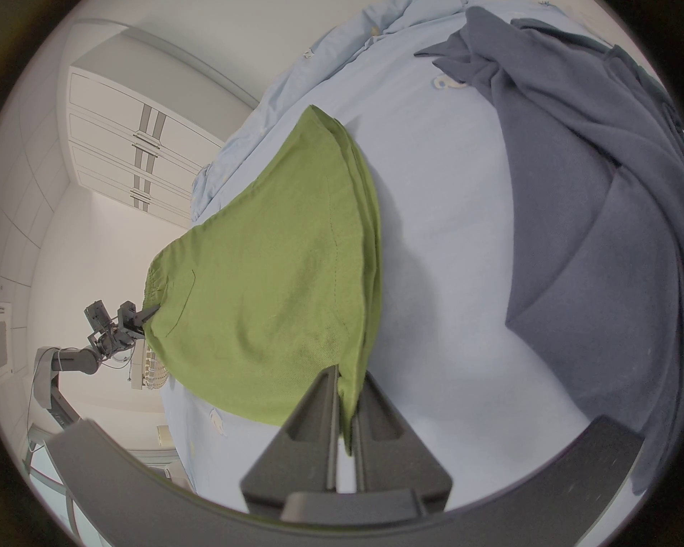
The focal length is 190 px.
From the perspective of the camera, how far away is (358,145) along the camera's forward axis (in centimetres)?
14.4

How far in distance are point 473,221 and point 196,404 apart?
0.430 meters

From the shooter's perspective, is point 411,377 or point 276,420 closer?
point 411,377

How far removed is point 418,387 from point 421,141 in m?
0.149

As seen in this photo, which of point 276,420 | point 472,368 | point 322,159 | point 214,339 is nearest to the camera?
point 472,368

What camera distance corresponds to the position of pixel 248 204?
20.9 centimetres

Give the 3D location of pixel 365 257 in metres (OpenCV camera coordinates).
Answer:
(0.013, -0.009, 0.101)

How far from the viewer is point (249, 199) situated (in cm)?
21.2

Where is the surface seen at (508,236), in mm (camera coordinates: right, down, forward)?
(75, -17, 66)

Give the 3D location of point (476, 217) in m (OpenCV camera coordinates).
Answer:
(0.066, -0.027, 0.077)

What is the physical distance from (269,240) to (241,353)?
100 millimetres

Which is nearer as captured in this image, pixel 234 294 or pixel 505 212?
pixel 505 212

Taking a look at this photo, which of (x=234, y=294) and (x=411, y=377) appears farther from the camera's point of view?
(x=234, y=294)

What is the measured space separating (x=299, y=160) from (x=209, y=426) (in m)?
0.362

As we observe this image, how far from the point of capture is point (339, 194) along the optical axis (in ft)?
0.395

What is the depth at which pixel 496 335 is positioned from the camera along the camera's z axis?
60 millimetres

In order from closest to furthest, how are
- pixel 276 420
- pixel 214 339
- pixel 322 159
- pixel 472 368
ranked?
1. pixel 472 368
2. pixel 276 420
3. pixel 322 159
4. pixel 214 339

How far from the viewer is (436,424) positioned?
62mm

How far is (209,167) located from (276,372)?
1192 millimetres

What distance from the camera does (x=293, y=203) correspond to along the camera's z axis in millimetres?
154

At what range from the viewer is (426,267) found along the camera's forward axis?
8.7 cm

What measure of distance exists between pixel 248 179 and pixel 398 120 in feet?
1.064

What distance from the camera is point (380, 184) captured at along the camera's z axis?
0.117m
